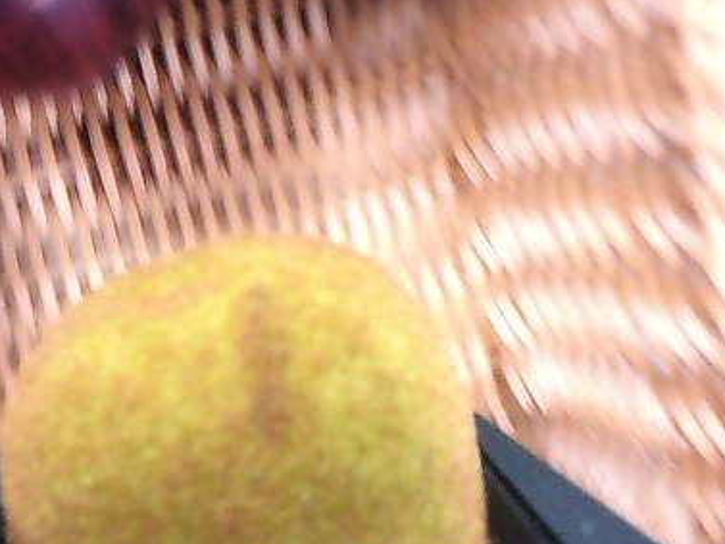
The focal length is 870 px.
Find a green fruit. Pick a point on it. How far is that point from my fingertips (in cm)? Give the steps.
Where the fingertips would meet: pixel (265, 437), depth ≈ 12.3 cm
Green fruit: pixel (241, 487), depth ≈ 8.1 cm
Forward = object depth − fingertip depth = 8.1 − 12.3 = -4.2 cm
Right of the fingertips ≈ -0.3 cm
Down from the fingertips ≈ -0.6 cm
Distance = √(forward² + right² + down²) = √((-4.2)² + (-0.3)² + (-0.6)²) = 4.3 cm
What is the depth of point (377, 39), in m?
0.194
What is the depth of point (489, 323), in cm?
20.3
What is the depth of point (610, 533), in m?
0.087
